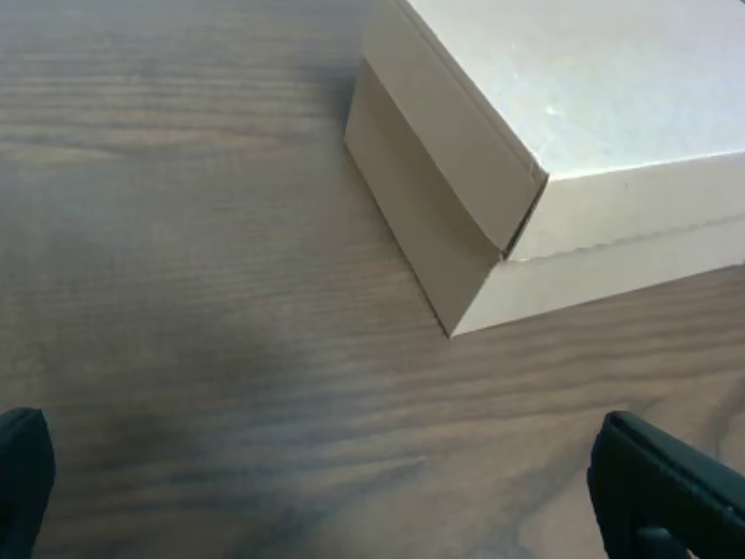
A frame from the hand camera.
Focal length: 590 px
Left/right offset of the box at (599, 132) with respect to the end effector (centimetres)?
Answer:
Right by 9.7 cm.
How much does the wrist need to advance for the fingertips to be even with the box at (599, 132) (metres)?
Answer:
0.125 m.
